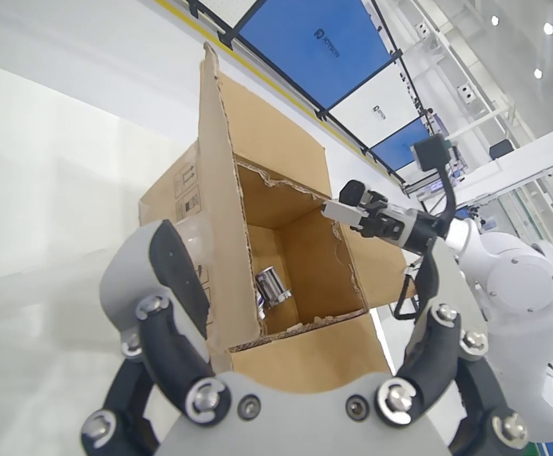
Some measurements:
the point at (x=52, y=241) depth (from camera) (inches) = 12.1
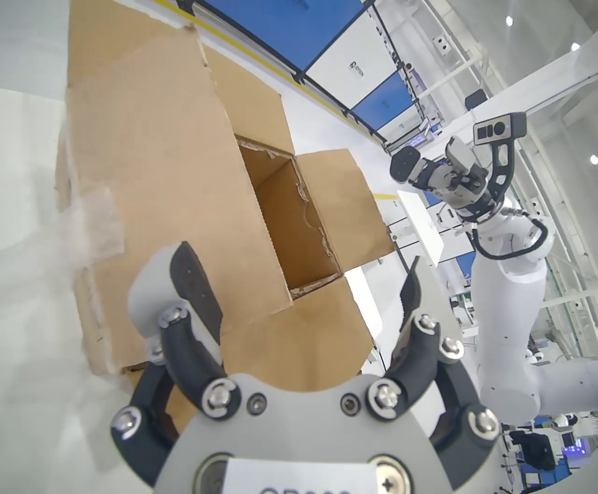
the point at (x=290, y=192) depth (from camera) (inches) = 16.4
